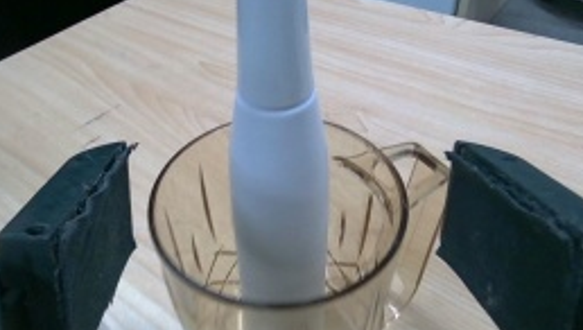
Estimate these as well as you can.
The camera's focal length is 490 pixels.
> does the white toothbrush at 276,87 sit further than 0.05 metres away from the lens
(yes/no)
Yes
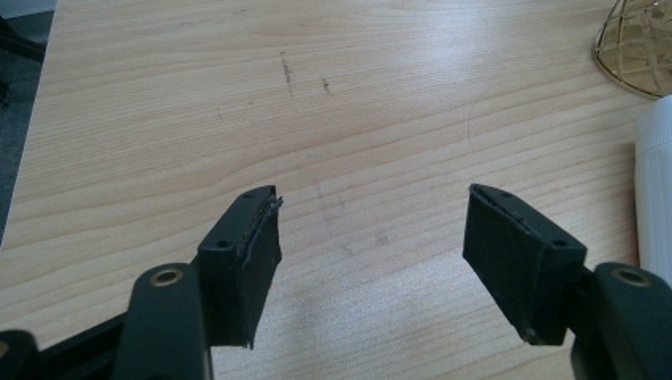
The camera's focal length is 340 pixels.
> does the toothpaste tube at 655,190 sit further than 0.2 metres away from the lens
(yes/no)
No
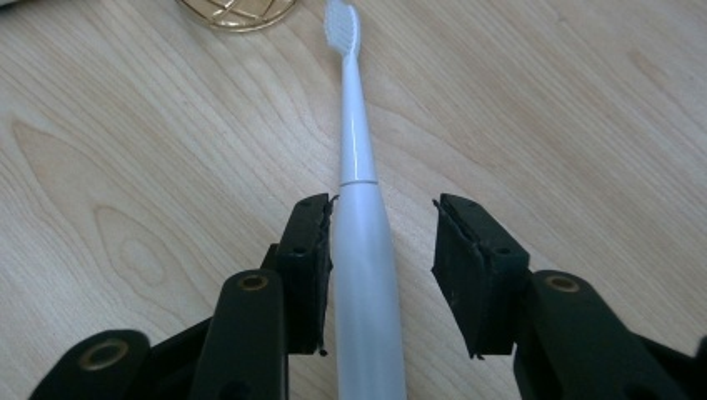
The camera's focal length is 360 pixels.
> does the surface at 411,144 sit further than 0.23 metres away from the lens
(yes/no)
No
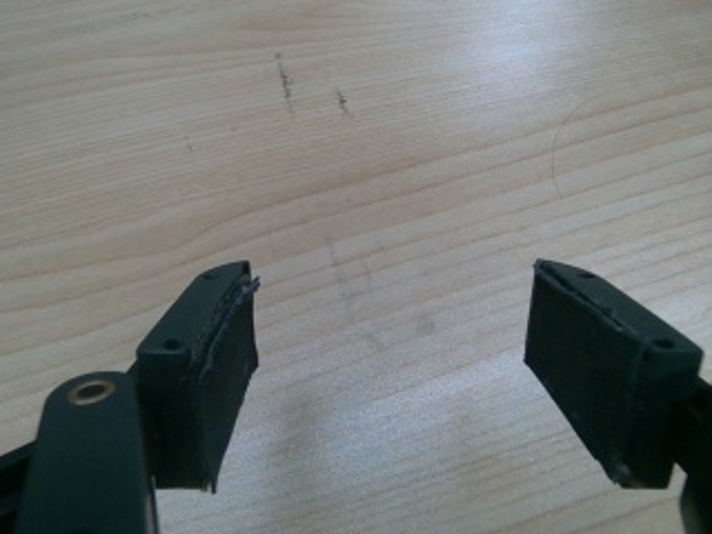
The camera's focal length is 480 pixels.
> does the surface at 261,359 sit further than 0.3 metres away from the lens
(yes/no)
No
